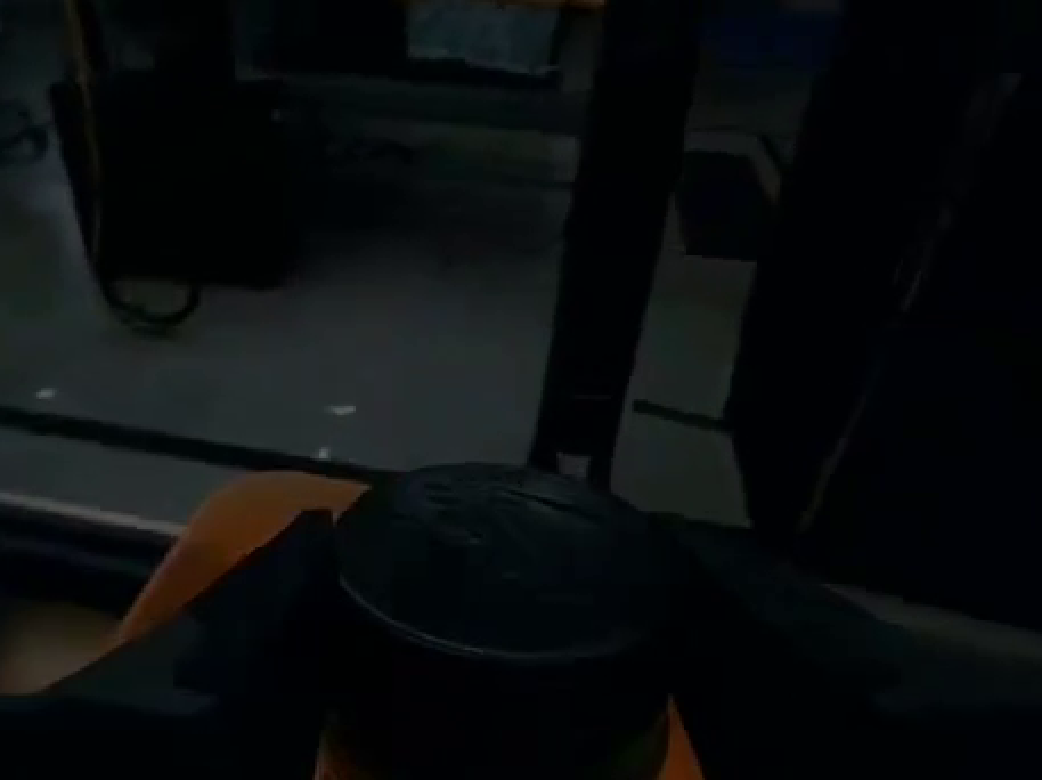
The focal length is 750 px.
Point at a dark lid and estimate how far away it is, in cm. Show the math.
Position in the image: (507, 569)
Endpoints: (345, 640), (660, 640)
Apparent span = 660 - 345 = 315 px
True span: about 3.5 cm
Distance = focal length * true span / apparent span = 750 * 3.5 / 315 = 8.3 cm
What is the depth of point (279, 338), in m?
2.061
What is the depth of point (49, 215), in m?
2.701
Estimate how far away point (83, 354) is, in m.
1.938
